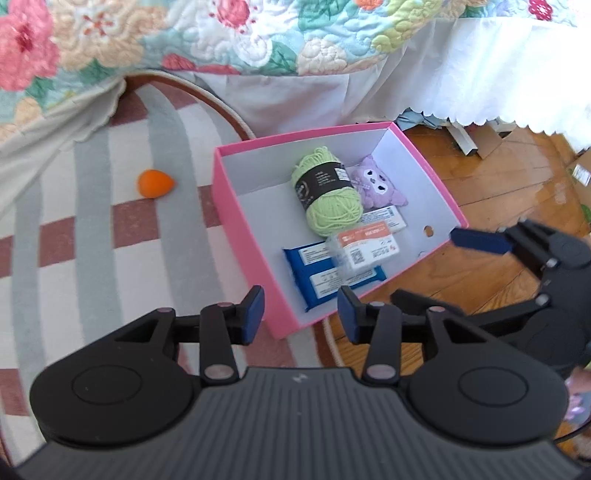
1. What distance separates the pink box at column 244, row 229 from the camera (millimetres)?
Depth: 251 mm.
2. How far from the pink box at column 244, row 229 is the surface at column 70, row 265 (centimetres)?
About 26 cm.
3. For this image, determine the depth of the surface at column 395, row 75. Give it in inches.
I'd say 16 in.
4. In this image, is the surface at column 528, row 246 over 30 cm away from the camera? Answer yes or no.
no
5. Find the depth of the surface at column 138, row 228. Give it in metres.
Estimated at 0.32 m.
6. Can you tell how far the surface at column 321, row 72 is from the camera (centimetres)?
31 cm from the camera.
